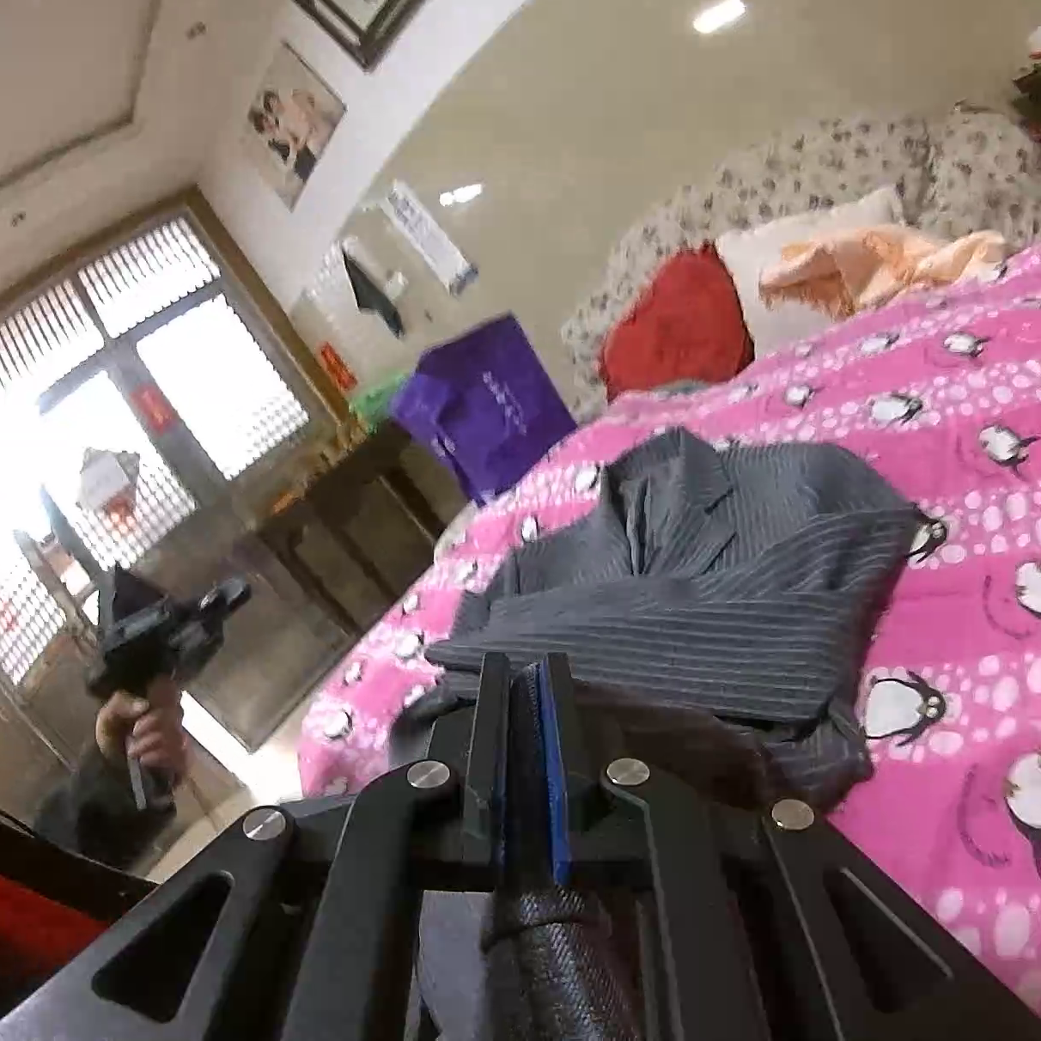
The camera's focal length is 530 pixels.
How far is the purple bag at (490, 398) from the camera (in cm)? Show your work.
Real span ≈ 28.9 cm
Endpoints: (433, 451), (536, 357)
Span in pixels = √((536 − 433)² + (451 − 357)²) = 139 px
Distance from the camera = focal length × real span ÷ span in pixels = 530 × 28.9 ÷ 139 = 110.2 cm
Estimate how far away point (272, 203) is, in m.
2.19
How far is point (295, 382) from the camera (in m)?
2.80
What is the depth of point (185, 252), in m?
2.42
